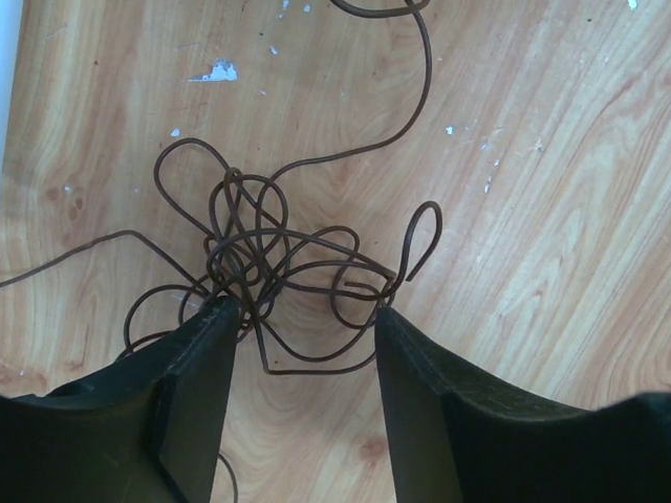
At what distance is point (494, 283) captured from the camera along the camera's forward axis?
185 mm

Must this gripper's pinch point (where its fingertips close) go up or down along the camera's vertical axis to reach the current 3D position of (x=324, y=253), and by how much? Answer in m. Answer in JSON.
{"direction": "up", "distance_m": 0.019}

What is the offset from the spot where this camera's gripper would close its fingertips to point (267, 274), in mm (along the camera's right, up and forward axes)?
(-18, 11, 35)

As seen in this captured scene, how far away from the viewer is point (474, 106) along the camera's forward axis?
6.57 inches

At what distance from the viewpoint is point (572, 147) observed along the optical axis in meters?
0.171

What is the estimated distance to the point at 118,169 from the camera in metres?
0.173

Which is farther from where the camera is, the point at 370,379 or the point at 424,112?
the point at 370,379

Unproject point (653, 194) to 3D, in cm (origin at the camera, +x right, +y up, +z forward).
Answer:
(11.9, 2.1, 17.5)

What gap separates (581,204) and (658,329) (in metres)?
0.064

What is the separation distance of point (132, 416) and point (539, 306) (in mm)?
170

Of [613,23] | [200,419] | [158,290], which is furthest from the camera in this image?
[158,290]

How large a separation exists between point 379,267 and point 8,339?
0.168 meters

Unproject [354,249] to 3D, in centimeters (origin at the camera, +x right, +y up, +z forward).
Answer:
(0.7, 0.1, 18.2)

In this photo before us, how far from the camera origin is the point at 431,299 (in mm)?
188

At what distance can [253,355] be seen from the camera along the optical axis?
195 mm

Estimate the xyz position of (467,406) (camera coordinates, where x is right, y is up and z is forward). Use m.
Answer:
(0.019, -0.023, 0.068)

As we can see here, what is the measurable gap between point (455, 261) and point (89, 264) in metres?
0.151

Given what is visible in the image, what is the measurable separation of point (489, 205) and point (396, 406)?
98 mm

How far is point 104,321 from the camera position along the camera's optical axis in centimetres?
19.1

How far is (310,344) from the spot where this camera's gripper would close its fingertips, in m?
0.049

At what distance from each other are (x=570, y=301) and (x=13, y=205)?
231 millimetres

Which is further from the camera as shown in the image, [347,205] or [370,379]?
[370,379]

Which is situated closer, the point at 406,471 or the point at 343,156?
the point at 406,471

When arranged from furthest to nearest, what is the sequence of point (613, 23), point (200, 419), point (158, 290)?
1. point (158, 290)
2. point (613, 23)
3. point (200, 419)

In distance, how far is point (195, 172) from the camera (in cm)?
17.3

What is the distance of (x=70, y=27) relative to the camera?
15.9 centimetres

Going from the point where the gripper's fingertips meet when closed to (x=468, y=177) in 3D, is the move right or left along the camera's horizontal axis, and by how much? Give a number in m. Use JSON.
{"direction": "right", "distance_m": 0.060}
